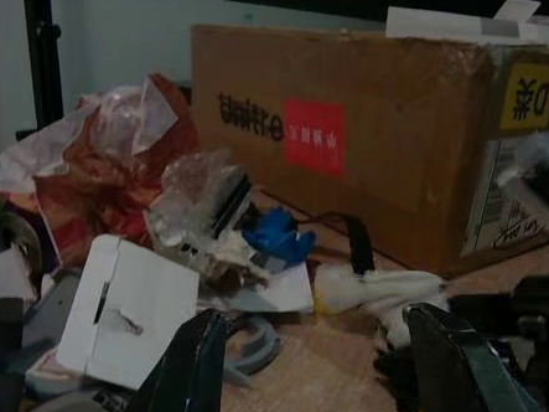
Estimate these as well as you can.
Can you tell how far the spot at pixel (259, 230) is from the camera in inches? Round it. Number only.
=> 14
Range to the spot at pixel (311, 405) in inches? Round it. Number only.
=> 10
Pick the farther one: the spot at pixel (311, 164) or the spot at pixel (40, 318).
=> spot at pixel (311, 164)
Estimate depth: the spot at pixel (472, 394). [inches] Round it. Number only.
=> 3
depth from camera for the spot at pixel (217, 318)
[inches] Round it. Number only.
=> 4
Distance of the spot at pixel (498, 251) from the lens in inches? Round it. Number only.
=> 17
